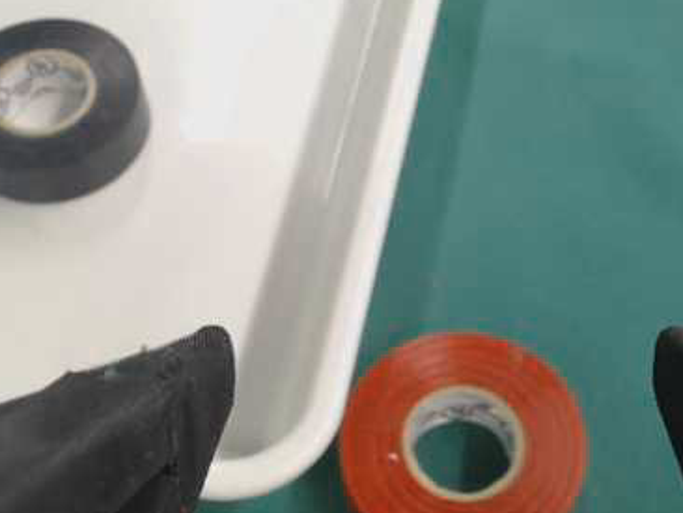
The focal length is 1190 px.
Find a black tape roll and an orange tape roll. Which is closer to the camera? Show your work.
Black tape roll: pixel (43, 103), depth ~ 41.5 cm
Orange tape roll: pixel (450, 377), depth ~ 36.3 cm
Compare the depths: 36.3 < 41.5
Closer: orange tape roll
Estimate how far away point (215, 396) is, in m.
0.158
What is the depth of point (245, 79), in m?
0.441
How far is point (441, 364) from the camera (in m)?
0.365
